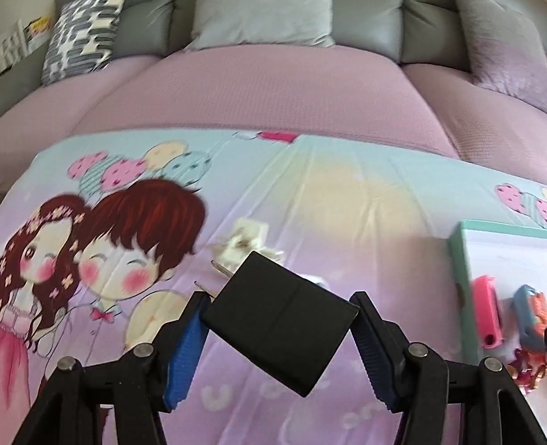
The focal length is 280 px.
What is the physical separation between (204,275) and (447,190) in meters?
0.277

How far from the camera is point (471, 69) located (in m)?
0.548

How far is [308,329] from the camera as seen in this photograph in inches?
3.80

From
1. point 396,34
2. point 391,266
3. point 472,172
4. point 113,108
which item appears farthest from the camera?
point 396,34

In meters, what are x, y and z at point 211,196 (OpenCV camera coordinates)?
(-0.062, -0.026, 0.270)

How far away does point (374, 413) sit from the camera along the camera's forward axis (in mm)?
147

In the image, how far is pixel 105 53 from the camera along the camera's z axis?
2.266ft

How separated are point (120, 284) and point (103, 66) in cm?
89.2

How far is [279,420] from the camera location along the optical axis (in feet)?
0.490

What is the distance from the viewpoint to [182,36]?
75.7 cm

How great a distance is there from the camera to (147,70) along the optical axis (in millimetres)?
585

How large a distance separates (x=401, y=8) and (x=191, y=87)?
2.461ft

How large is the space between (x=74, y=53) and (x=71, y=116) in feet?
1.330

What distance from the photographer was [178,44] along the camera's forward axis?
0.773m

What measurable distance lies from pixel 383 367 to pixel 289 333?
0.037 metres

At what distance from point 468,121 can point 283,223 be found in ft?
1.513

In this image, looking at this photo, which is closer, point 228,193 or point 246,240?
point 246,240

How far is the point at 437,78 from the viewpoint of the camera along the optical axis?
1.879 feet

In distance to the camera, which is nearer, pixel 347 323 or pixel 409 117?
pixel 347 323

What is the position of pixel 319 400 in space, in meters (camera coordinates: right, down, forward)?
(0.031, 0.121, 0.157)

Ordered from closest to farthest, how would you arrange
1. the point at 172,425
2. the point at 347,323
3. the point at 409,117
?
the point at 347,323 < the point at 172,425 < the point at 409,117

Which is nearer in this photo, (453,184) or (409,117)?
(453,184)

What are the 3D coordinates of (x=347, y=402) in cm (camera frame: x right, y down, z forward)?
(5.0, 12.3, 15.5)
